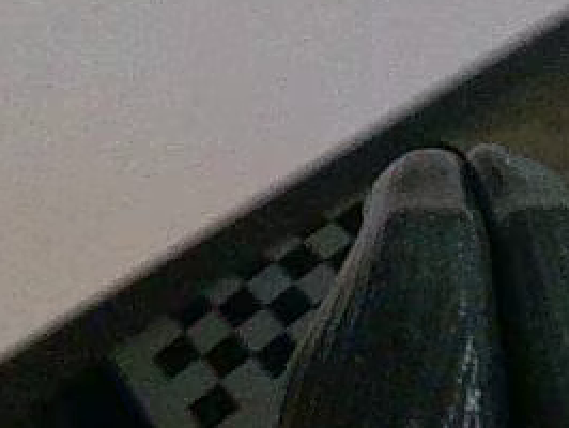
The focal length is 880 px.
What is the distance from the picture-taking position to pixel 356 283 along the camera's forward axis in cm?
7.3

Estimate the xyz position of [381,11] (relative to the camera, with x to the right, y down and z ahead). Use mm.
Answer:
(25, -52, 217)

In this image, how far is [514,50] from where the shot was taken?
0.651ft

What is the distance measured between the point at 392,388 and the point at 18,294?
0.455 feet

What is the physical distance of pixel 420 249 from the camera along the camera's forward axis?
7.2 centimetres

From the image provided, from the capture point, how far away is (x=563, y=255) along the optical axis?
0.07 meters

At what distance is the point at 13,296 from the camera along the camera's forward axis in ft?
0.61

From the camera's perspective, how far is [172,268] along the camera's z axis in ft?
0.62

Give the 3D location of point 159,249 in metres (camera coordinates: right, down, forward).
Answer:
(-0.026, 0.007, 0.187)

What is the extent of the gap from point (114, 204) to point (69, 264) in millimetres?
17

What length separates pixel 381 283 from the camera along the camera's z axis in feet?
0.23

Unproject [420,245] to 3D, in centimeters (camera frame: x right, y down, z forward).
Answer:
(1.1, 0.3, 7.3)

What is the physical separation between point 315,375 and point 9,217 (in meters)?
0.15

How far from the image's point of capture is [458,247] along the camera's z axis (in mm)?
72

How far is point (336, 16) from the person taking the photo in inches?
8.67
